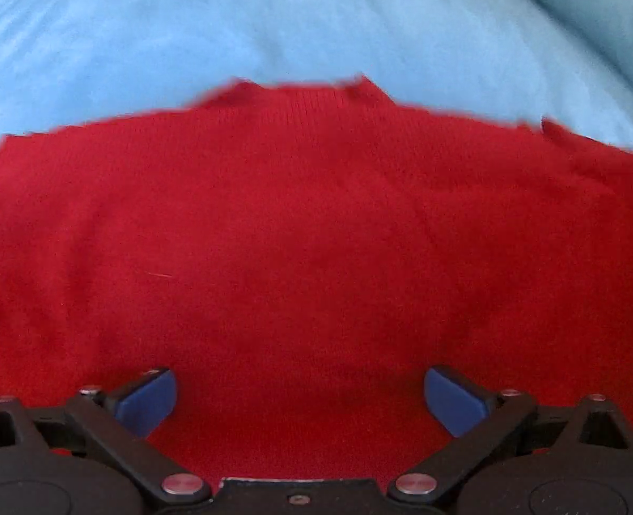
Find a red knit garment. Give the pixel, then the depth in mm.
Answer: <303, 231>, 169mm
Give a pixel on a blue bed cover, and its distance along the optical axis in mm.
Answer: <249, 19>, 296mm
